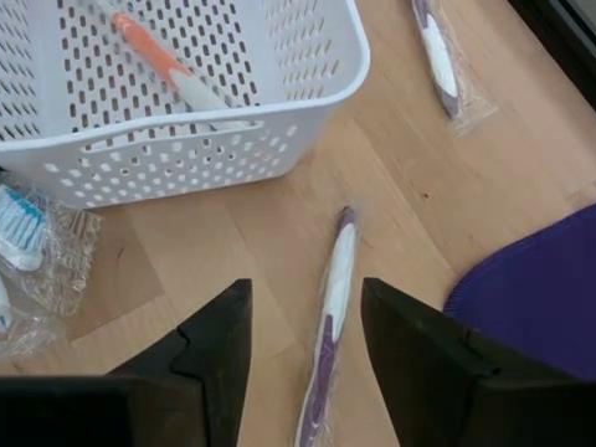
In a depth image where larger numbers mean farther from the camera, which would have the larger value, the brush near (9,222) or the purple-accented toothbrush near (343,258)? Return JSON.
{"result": "the purple-accented toothbrush"}
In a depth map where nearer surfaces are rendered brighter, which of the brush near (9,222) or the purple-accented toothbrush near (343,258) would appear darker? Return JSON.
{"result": "the purple-accented toothbrush"}
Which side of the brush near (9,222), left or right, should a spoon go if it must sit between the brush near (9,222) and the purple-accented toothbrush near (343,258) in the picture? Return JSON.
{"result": "right"}
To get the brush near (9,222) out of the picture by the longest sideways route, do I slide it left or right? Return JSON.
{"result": "right"}
